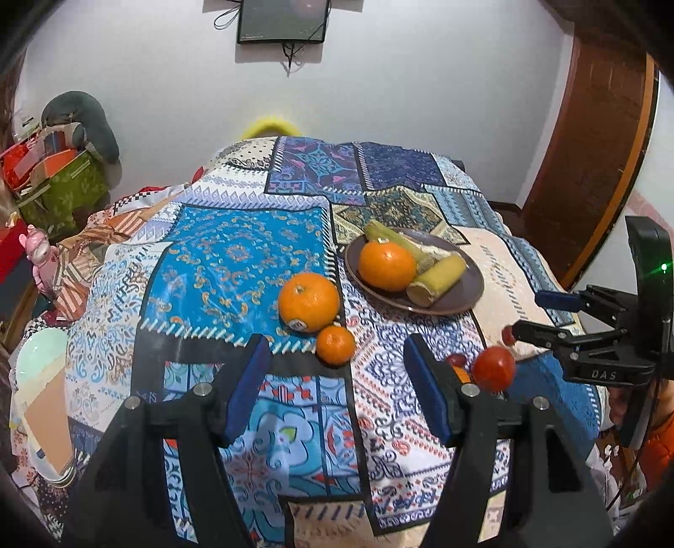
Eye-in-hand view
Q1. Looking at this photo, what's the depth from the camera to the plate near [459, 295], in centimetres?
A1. ~29.7 cm

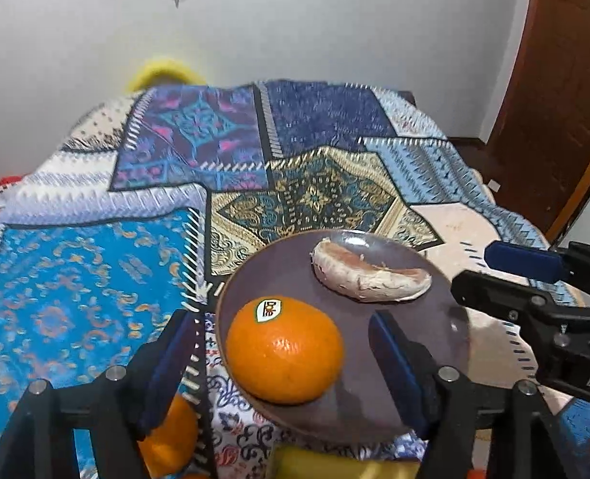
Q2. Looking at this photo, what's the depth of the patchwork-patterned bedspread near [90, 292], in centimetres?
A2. ~20.2 cm

